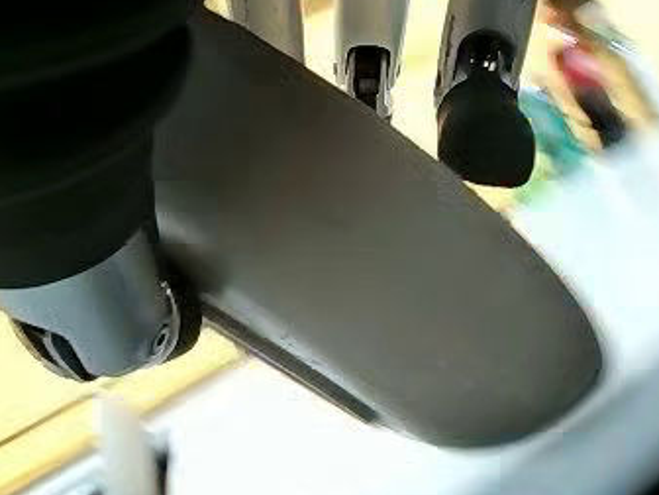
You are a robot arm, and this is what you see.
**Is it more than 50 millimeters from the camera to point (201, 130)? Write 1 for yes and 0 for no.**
1

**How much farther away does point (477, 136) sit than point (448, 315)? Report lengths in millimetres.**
61 millimeters

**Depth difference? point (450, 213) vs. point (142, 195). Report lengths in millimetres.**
30 millimeters

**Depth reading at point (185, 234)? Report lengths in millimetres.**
103 millimeters

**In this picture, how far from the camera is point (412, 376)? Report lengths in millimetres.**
115 millimeters

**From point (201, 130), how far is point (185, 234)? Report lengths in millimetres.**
18 millimeters

